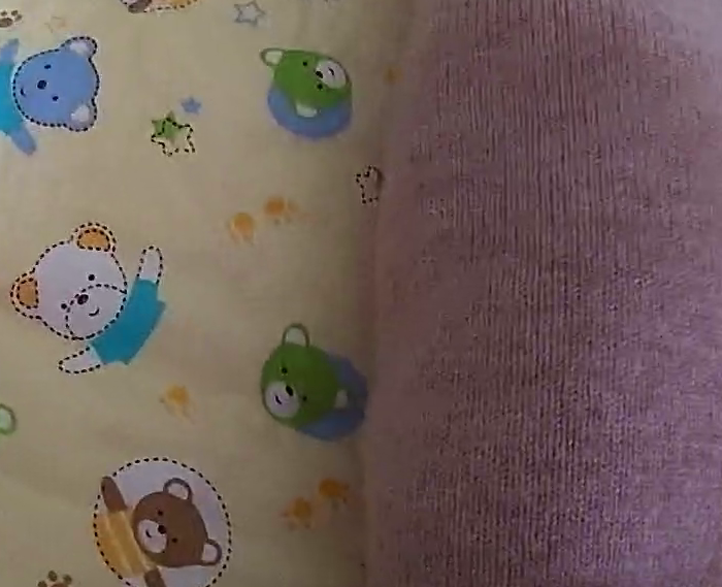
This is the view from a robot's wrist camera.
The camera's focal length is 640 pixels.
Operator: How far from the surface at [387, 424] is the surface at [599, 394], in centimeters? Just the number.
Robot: 3.8
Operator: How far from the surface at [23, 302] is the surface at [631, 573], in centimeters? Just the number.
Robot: 12.6
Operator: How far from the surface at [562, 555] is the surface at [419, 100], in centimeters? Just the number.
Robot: 9.3
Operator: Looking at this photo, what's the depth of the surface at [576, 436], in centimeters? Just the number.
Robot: 9.9
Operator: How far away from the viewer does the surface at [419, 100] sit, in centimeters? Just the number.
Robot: 12.9
